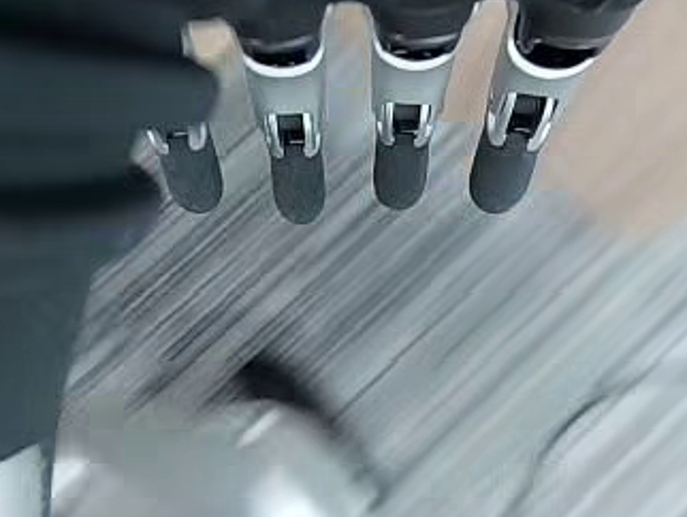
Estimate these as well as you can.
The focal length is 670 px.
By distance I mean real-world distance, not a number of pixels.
Prompt: Measure the point at x=199, y=392 to the point at x=385, y=263, straight line.
Response: approximately 8.6 inches

Prompt: is the point at x=199, y=268 further away than 40 inches from cam
(Y/N)
Response: N

Prompt: Report the depth value at the point at x=385, y=263.
Response: approximately 26.3 inches

